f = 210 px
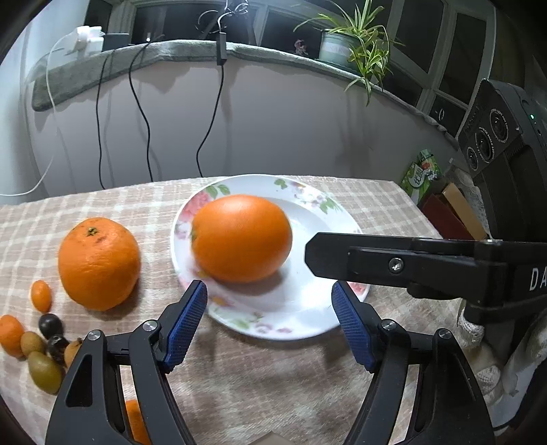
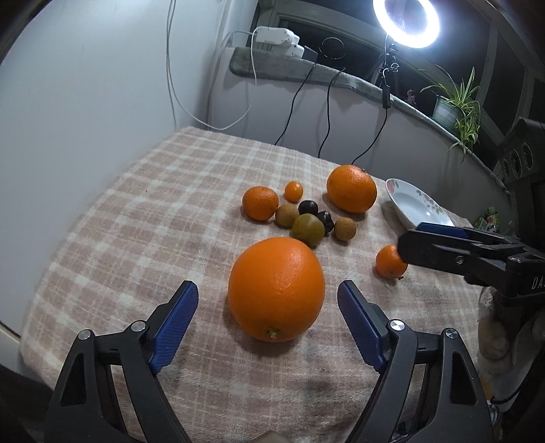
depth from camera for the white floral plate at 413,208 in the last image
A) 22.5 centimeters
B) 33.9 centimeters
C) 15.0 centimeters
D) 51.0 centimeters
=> B
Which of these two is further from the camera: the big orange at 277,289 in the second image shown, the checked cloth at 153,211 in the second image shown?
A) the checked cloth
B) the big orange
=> A
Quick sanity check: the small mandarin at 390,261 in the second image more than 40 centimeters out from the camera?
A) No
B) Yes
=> A
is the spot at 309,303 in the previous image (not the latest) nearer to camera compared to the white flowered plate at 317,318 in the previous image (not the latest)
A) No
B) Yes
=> A
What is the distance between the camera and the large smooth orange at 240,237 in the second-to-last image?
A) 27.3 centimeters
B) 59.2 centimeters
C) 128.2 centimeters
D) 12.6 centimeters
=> D
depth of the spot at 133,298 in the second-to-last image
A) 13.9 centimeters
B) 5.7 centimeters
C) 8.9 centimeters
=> A
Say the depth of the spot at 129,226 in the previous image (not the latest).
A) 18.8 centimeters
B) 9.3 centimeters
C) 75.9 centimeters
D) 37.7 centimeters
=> A
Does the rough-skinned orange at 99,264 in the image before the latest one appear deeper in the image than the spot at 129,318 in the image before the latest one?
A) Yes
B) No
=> B
